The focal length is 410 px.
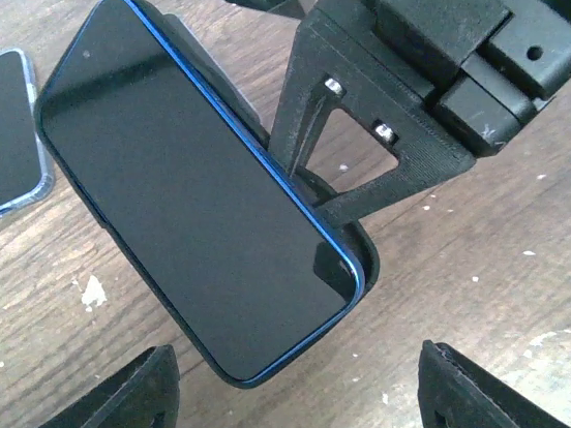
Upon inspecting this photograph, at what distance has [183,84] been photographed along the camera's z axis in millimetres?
145

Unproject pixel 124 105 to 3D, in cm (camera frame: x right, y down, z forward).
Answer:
(-6.1, -4.1, 15.5)

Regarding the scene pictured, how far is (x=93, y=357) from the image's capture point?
239 mm

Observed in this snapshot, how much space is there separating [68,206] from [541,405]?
12.20 inches

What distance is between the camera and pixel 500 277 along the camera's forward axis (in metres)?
0.220

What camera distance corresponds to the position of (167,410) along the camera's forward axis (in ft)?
0.288

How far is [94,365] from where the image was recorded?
23.7cm

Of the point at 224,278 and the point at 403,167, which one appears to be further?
the point at 224,278

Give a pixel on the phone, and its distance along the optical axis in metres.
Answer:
(188, 228), 0.153 metres

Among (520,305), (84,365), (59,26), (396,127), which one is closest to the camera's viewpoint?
(396,127)

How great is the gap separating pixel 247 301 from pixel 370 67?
9.0 centimetres

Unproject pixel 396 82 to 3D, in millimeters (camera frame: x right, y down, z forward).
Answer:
(31, -37, 114)

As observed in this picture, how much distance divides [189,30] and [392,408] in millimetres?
314

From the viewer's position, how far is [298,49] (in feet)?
0.407

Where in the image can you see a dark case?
[367, 270]

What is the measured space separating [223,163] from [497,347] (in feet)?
0.559

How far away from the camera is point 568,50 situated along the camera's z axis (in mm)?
84

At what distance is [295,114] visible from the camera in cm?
13.3

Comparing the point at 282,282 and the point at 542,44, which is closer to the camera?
the point at 542,44
